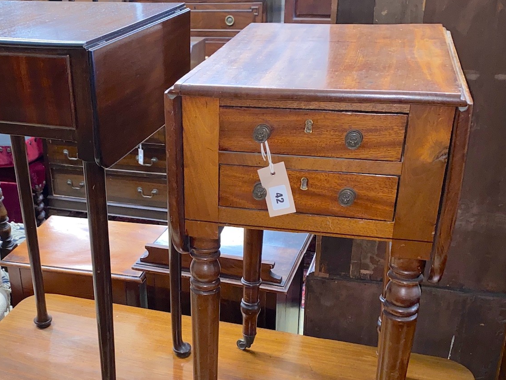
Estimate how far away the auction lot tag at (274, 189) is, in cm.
77.3
